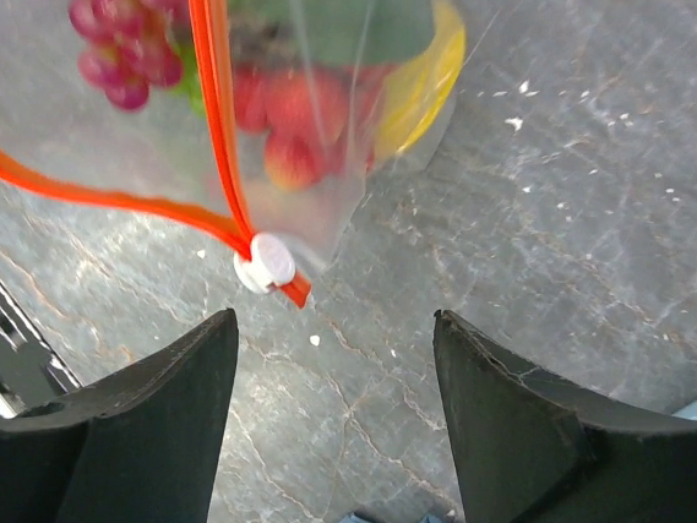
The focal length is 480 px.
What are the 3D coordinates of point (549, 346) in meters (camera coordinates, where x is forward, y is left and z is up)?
(0.334, -0.140, -0.059)

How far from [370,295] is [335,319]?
0.03 meters

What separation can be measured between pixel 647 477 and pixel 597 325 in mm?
317

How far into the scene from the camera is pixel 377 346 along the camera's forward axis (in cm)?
33.1

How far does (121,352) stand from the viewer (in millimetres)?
327

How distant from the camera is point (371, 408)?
333 mm

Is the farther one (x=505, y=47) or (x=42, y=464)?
(x=505, y=47)

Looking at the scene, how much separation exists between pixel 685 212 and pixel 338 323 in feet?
0.83

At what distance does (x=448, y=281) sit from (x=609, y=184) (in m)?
0.13

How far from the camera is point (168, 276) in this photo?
0.33 metres

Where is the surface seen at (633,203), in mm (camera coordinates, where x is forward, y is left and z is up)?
(332, -197, 40)

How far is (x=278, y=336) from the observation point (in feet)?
1.08

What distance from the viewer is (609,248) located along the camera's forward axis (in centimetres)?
33.2

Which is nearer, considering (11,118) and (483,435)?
(483,435)

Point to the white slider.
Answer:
(265,262)

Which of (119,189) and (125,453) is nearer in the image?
(125,453)

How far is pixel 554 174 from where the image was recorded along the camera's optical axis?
32.9 cm

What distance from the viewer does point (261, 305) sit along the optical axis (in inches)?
12.90
